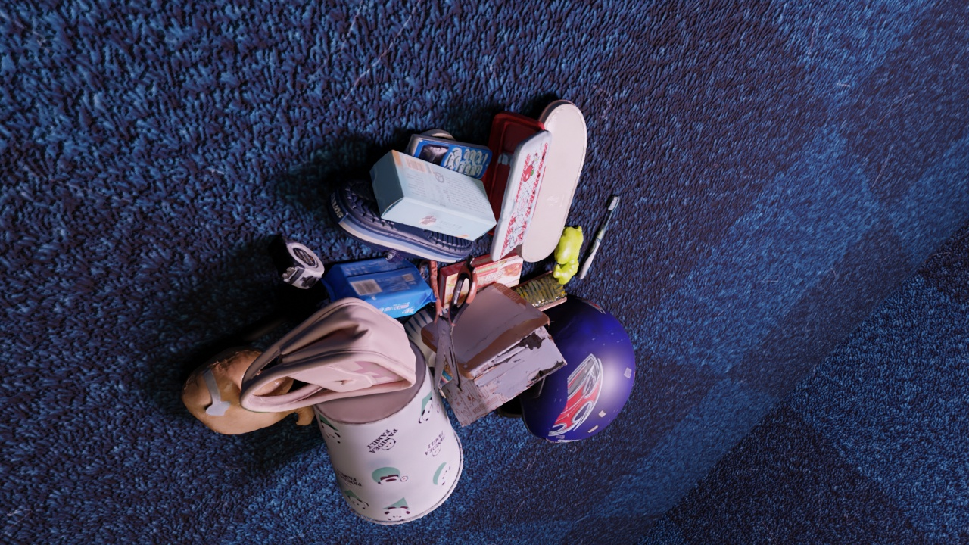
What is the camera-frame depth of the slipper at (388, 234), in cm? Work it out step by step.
Edge pixels: (335, 189), (460, 260)
Real size across the line of sight ≈ 19.7 cm
Size in the image = √((460 - 335)² + (260 - 189)²) = 144 px
Focal length ≈ 690 px
Depth = focal length · real size / size in the image = 690 · 19.7 / 144 = 94.4 cm
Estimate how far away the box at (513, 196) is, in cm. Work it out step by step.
Edge pixels: (525, 117), (493, 261)
Real size across the line of sight ≈ 21.1 cm
Size in the image = √((525 - 493)² + (261 - 117)²) = 148 px
Depth = focal length · real size / size in the image = 690 · 21.1 / 148 = 98.4 cm
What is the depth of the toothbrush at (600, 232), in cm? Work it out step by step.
Edge pixels: (616, 194), (580, 279)
Real size across the line of sight ≈ 17.2 cm
Size in the image = √((616 - 580)² + (279 - 194)²) = 92 px
Depth = focal length · real size / size in the image = 690 · 17.2 / 92 = 129.0 cm
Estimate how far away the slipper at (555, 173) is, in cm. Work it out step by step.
Edge pixels: (566, 99), (542, 259)
Real size across the line of sight ≈ 25.1 cm
Size in the image = √((566 - 542)² + (259 - 99)²) = 162 px
Depth = focal length · real size / size in the image = 690 · 25.1 / 162 = 106.9 cm
